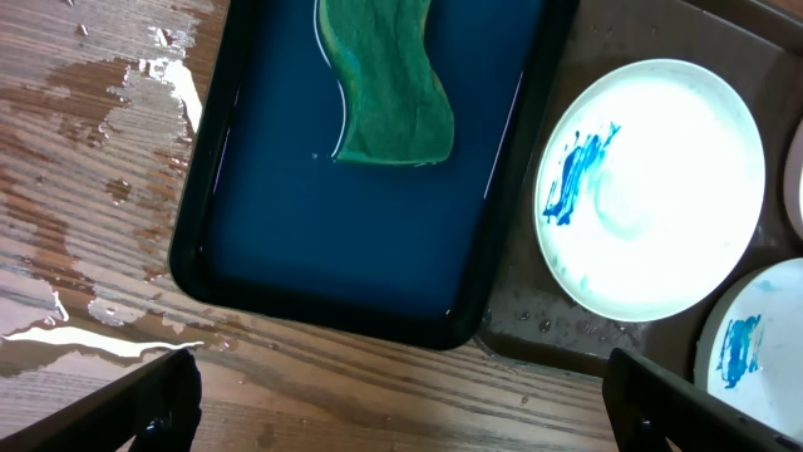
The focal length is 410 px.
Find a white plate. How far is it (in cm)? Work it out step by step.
Position in the image: (648, 199)
Edge pixels: (607, 316), (691, 64)
Size in pixels = √((691 − 607)² + (316 − 64)²) = 266 px
True size ≈ 18.7 cm
Depth = focal length × true size / size in pixels = 410 × 18.7 / 266 = 28.8 cm
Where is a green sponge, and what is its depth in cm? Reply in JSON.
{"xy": [399, 117], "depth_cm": 23.7}
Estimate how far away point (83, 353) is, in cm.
25.5
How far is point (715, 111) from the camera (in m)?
0.29
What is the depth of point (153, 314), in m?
0.26
